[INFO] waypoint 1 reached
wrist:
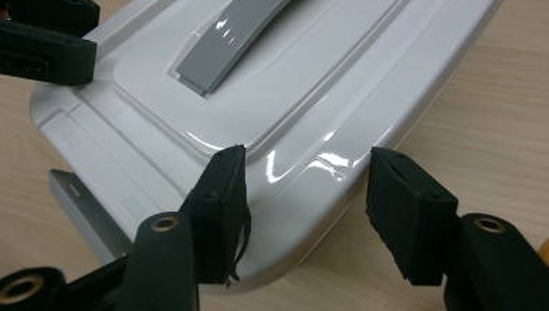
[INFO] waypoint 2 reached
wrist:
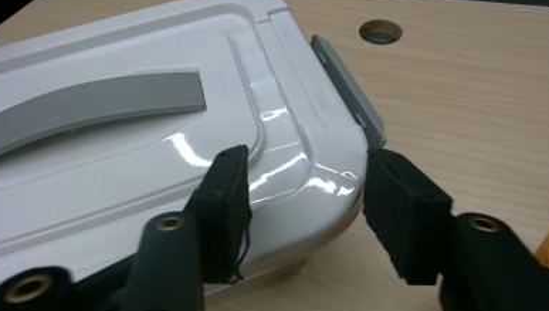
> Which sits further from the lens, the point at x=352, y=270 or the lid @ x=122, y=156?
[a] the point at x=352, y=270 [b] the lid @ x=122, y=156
[a]
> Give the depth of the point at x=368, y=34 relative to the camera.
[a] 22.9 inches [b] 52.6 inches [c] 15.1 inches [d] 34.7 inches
[c]
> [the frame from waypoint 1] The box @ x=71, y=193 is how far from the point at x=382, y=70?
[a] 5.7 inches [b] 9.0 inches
[a]
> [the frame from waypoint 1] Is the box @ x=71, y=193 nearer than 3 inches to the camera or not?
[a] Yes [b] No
[b]
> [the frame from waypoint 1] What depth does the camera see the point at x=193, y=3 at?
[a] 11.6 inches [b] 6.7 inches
[b]
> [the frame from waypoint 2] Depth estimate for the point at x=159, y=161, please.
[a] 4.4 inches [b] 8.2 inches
[a]
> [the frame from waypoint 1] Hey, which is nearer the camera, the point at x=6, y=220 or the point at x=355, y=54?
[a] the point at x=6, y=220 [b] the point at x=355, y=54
[b]
